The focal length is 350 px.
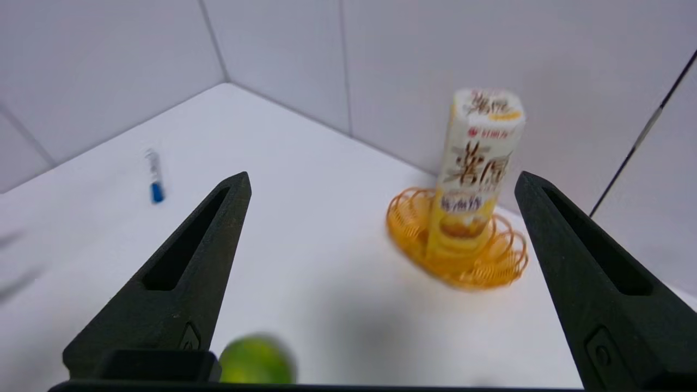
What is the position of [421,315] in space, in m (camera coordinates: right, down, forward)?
(0.084, 0.141, 0.425)

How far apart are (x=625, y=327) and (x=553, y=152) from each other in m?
0.41

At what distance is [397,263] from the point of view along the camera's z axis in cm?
47.6

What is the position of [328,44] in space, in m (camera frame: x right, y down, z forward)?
(-0.038, -0.248, 0.569)

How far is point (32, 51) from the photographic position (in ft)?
1.89

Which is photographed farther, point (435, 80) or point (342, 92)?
point (342, 92)

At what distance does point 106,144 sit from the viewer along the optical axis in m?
0.71

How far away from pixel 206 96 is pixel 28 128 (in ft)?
1.08

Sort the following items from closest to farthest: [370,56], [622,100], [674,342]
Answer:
[674,342] → [622,100] → [370,56]

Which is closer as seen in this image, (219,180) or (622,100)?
(622,100)

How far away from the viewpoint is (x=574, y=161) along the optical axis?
415mm

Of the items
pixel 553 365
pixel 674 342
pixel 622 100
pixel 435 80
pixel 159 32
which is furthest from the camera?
pixel 159 32

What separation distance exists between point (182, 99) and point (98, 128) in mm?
182

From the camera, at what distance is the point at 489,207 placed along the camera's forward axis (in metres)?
0.36

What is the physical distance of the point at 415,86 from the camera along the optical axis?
503 mm

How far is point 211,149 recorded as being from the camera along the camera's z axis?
0.68 m

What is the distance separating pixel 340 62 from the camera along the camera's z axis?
22.59 inches

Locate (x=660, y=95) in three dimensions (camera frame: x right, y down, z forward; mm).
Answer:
(288, -96, 327)

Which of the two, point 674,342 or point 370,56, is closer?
point 674,342

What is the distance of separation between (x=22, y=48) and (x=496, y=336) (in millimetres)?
818

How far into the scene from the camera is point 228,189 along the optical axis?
0.11m

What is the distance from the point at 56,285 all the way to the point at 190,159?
0.28 meters

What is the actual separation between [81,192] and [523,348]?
72.5 cm
